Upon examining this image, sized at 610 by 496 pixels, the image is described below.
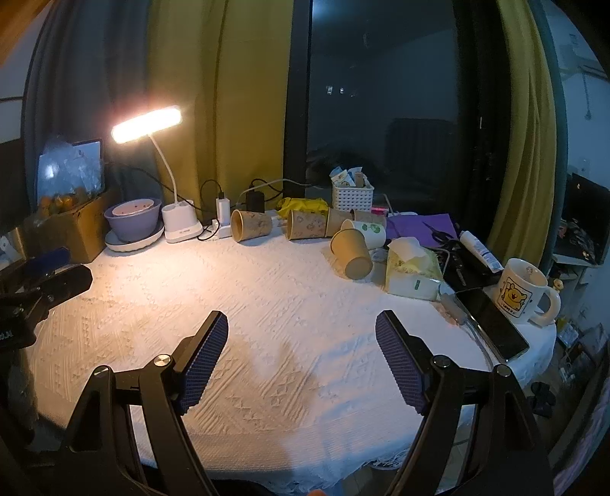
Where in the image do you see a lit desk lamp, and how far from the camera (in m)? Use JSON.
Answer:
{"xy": [146, 123], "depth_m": 0.332}

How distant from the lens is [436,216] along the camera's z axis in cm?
56.7

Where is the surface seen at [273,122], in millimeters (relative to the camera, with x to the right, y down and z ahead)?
(-73, -317, 522)

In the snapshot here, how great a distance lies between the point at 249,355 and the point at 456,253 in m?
0.448

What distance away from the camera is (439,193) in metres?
0.944

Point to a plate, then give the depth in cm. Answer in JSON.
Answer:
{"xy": [136, 245], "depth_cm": 45.2}

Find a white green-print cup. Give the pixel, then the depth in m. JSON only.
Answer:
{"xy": [368, 232], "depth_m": 0.468}

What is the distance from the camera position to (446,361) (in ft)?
0.221

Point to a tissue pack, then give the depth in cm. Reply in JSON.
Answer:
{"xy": [412, 271], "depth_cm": 33.8}

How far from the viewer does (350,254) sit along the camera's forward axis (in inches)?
15.59

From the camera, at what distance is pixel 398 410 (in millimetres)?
190

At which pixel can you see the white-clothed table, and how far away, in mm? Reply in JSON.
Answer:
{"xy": [267, 290], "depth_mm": 381}

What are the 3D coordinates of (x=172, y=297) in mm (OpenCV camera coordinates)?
(-216, 79, 342)

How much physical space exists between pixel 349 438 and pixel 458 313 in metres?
0.237

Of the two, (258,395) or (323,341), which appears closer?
(258,395)

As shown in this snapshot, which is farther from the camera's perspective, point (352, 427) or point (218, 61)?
point (218, 61)

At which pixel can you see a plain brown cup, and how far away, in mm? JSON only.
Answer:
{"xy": [352, 255], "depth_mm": 392}

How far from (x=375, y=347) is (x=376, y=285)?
0.138 metres

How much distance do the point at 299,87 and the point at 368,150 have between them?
31.1cm

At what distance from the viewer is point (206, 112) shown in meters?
0.477

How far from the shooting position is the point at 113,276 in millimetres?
364

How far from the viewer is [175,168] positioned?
19.98 inches

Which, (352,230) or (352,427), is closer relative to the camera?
(352,427)
